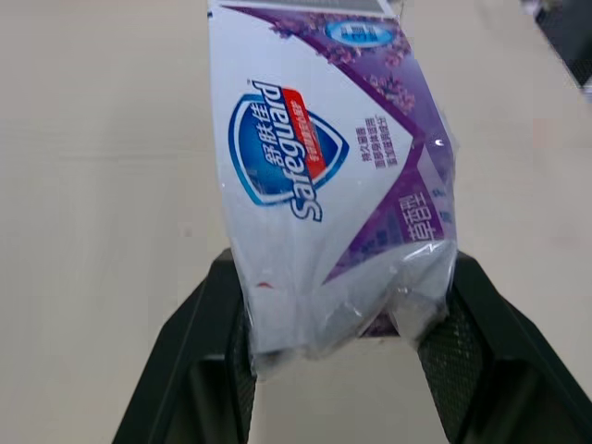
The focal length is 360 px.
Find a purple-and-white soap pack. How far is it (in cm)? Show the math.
Location: (336, 156)
Edge pixels: (220, 184), (454, 162)
Apparent size = √((454 − 220)² + (184 − 162)²) = 235 px
Actual size ≈ 5.4 cm
Distance from the camera = focal length × actual size ÷ apparent size = 360 × 5.4 ÷ 235 = 8.3 cm
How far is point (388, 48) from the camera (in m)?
0.108
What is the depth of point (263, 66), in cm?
9.9
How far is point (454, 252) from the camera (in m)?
0.070
